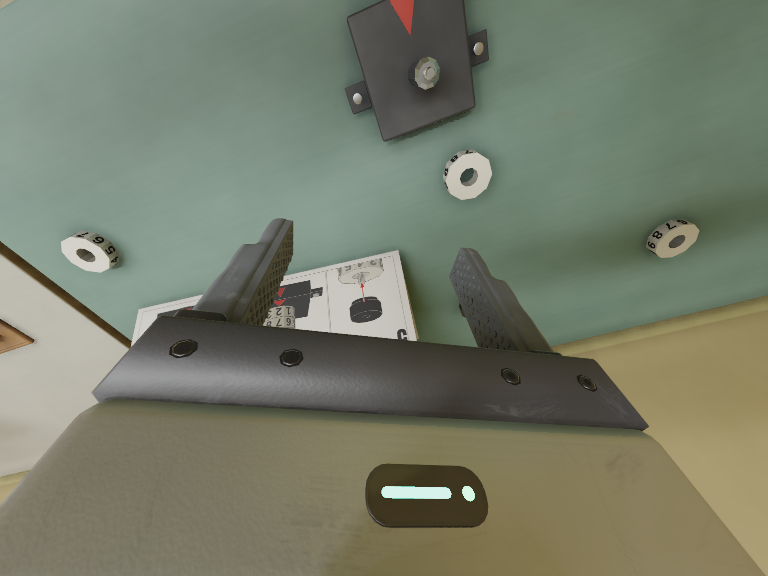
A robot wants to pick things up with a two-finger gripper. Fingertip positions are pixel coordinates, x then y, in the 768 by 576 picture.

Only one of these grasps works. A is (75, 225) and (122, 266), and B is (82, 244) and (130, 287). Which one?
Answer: A

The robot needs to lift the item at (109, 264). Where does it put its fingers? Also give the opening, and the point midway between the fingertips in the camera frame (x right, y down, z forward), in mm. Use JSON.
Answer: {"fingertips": [[65, 227], [121, 270]], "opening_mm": 74, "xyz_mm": [-392, -51, 378]}

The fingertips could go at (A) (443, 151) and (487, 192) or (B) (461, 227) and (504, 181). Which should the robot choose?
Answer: A

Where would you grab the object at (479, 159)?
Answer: [[443, 198], [489, 147]]

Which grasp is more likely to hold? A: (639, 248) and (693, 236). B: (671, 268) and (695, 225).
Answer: A

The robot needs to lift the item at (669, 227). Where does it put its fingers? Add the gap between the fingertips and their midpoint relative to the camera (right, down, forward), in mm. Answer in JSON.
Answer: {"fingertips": [[645, 257], [694, 213]], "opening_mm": 76, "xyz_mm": [415, -75, 406]}

